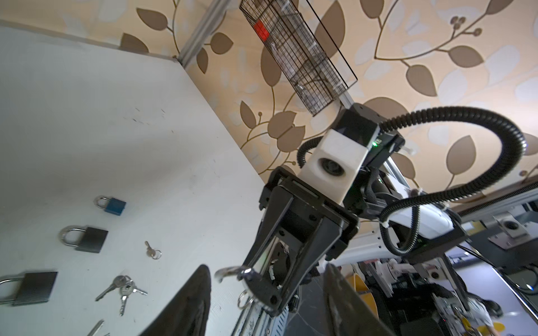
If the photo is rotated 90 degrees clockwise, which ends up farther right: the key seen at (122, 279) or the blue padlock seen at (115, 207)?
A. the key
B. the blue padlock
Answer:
B
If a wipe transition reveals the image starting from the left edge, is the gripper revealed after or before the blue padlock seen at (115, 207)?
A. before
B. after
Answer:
B
